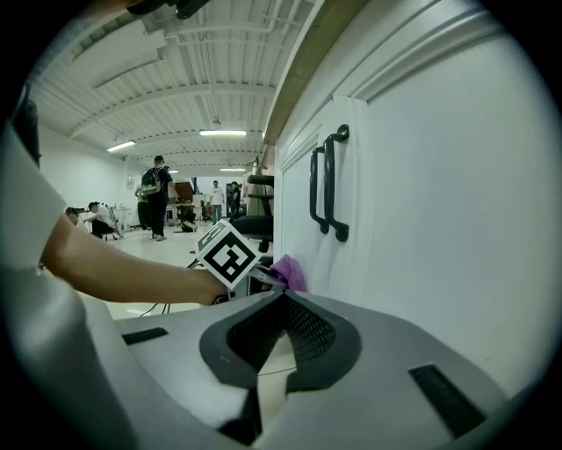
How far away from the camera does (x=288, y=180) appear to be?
33.4cm

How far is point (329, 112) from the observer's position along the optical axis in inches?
5.68

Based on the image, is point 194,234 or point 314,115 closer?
point 314,115

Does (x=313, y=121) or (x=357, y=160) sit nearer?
(x=357, y=160)

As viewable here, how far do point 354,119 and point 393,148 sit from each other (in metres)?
0.059

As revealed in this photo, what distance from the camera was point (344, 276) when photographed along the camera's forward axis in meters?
0.134

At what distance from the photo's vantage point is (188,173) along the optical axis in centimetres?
498.9

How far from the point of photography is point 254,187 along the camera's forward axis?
84.44 inches

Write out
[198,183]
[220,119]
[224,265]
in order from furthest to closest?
[198,183] → [220,119] → [224,265]

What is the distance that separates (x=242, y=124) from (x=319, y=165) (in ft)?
13.528

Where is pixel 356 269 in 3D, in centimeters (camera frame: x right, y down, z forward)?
(7.2, 4.4, 11.9)

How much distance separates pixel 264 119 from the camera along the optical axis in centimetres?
292.3

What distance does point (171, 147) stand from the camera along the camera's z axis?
3491mm

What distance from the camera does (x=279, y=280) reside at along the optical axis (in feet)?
0.787

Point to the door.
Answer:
[439, 221]

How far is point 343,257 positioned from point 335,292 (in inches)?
1.92

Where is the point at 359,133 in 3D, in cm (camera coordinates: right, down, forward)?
(7.5, -9.0, 10.5)
